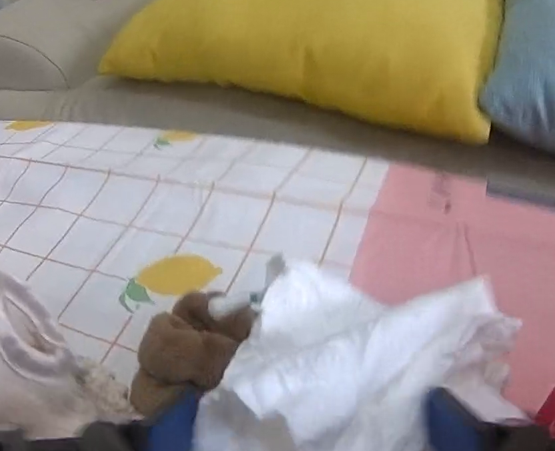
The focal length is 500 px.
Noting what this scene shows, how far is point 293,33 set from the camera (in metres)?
0.447

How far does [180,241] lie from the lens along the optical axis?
351 mm

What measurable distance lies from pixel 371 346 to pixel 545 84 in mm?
346

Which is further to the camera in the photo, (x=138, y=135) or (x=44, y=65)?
(x=44, y=65)

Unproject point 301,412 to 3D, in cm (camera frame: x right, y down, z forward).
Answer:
(0.5, 4.5, 11.4)

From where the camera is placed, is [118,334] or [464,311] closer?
[464,311]

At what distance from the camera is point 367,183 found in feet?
1.280

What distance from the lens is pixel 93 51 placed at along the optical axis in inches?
27.54

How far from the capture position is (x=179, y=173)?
1.358 feet

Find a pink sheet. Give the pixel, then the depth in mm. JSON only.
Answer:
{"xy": [524, 256], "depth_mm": 318}

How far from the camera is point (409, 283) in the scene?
305 millimetres

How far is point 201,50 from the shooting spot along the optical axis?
0.491 meters

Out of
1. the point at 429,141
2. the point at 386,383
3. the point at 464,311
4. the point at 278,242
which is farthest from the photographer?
the point at 429,141

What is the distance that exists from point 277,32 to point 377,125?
0.131 meters

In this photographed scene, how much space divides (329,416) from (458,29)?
417 millimetres

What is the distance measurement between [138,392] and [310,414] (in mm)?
108

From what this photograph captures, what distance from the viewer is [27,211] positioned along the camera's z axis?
1.306ft

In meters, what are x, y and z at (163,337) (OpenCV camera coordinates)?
(-0.048, 0.046, 0.203)
